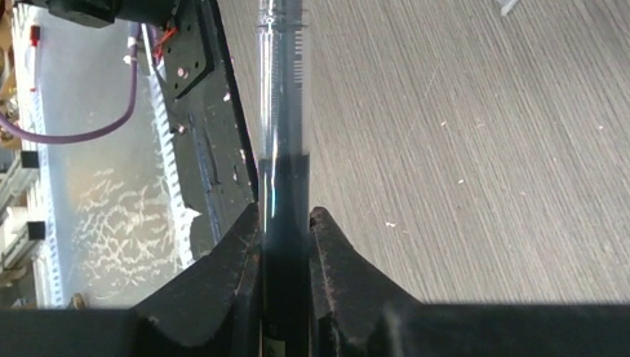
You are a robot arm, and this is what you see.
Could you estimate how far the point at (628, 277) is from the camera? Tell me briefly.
Roughly 253 millimetres from the viewpoint.
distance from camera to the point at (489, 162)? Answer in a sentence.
It's about 302 millimetres away.
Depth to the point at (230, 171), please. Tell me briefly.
About 479 millimetres from the camera.
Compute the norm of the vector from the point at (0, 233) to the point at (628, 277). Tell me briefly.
Around 984 millimetres, point to point.
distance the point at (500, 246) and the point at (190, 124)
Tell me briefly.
Roughly 321 millimetres in a straight line.
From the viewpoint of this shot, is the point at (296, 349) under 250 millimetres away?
Yes
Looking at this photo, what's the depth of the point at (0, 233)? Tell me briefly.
Roughly 956 millimetres.
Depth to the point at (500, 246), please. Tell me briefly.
Roughly 299 millimetres.
